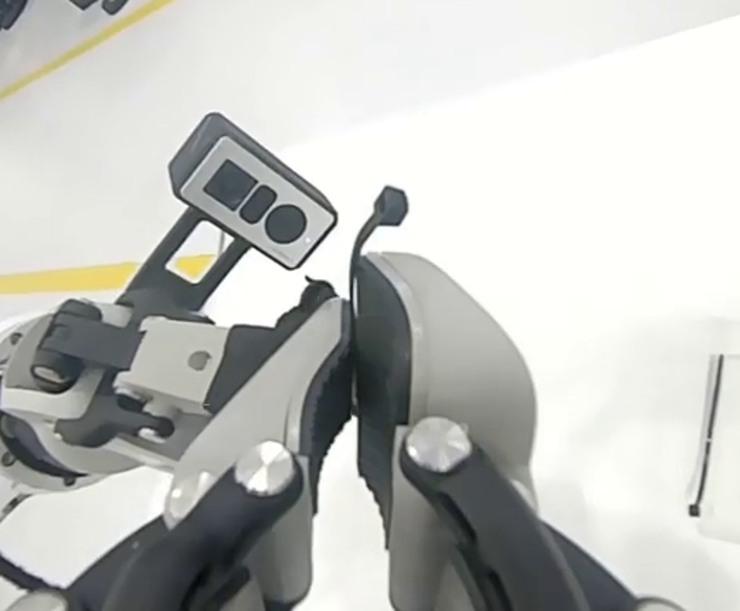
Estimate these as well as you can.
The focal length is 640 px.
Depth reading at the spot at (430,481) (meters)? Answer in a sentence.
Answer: The spot at (430,481) lies at roughly 0.083 m from the camera.
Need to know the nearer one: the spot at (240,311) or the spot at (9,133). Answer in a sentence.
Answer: Comparing the spot at (240,311) and the spot at (9,133), the smaller distance from the camera belongs to the spot at (240,311).
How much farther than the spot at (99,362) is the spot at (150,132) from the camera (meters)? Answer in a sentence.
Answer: The range offset of the spot at (150,132) beyond the spot at (99,362) is 2.314 m.
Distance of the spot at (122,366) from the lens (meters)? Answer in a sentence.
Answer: From the viewpoint of this photo, the spot at (122,366) is 0.167 m away.
